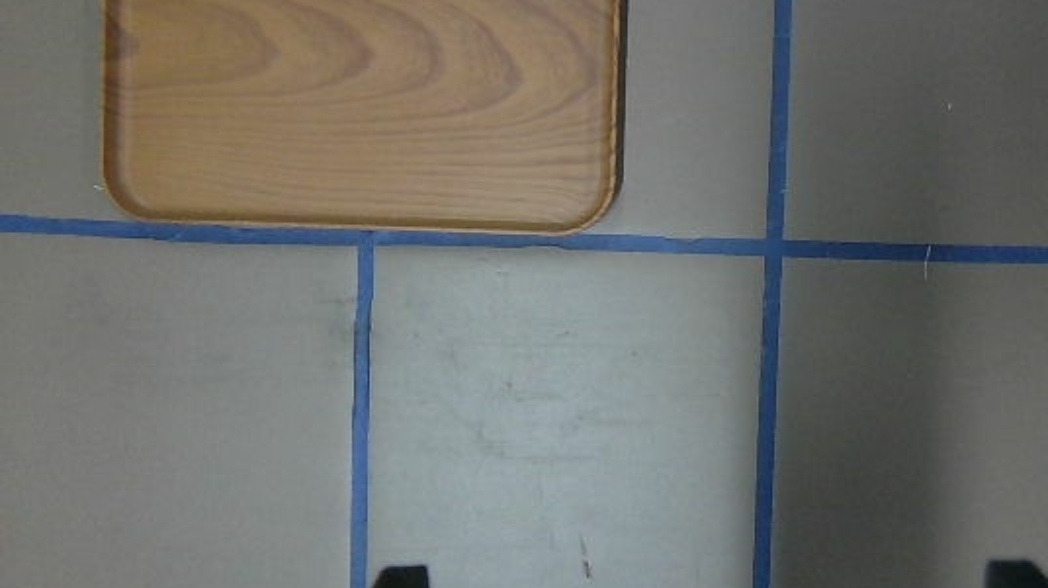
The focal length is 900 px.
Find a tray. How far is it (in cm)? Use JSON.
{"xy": [358, 36], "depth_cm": 53.3}
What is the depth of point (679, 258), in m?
0.527
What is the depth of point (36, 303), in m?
0.555
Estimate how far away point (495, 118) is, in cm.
52.9
